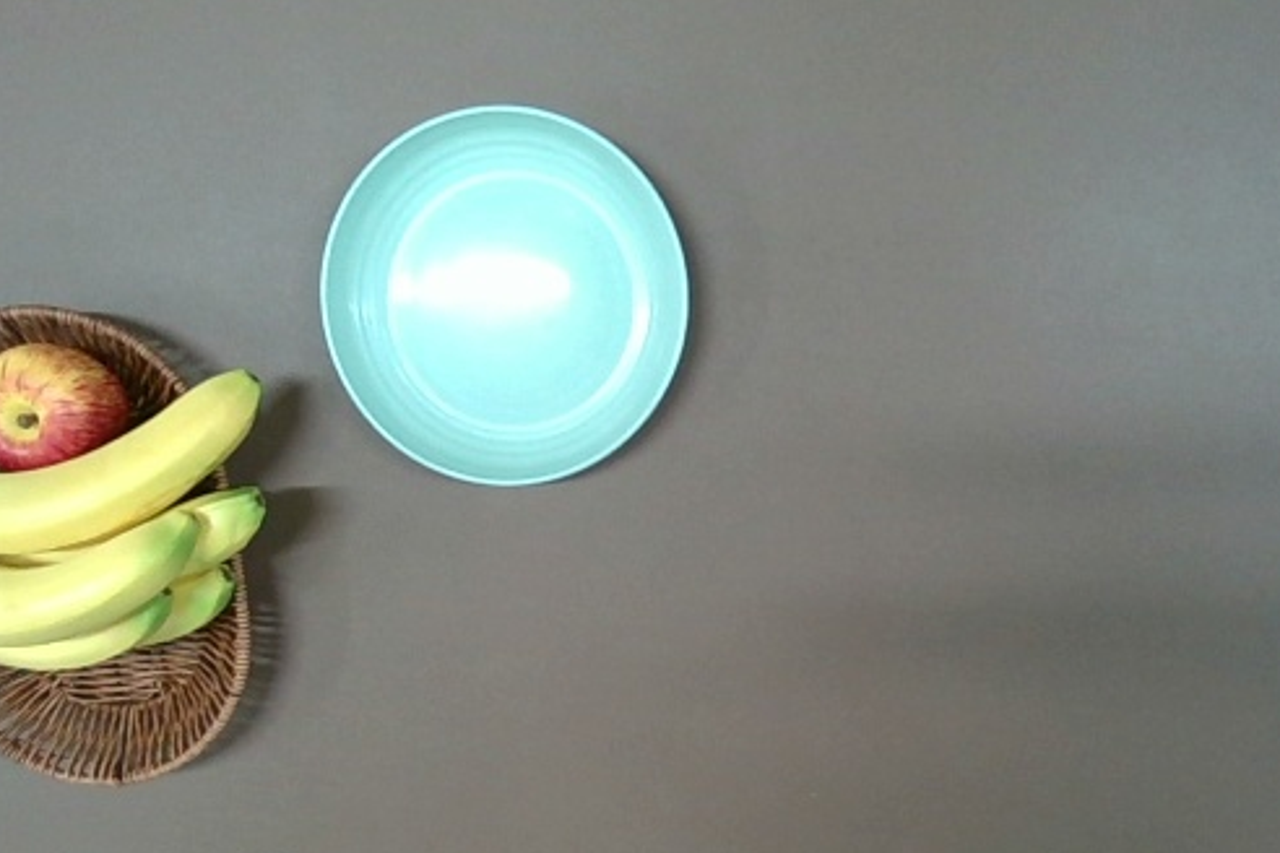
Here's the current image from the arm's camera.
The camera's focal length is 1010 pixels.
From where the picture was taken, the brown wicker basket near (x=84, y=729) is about 0.611 metres away.
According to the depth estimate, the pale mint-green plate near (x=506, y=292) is 0.555 metres from the camera.
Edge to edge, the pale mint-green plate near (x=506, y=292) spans 0.194 metres.
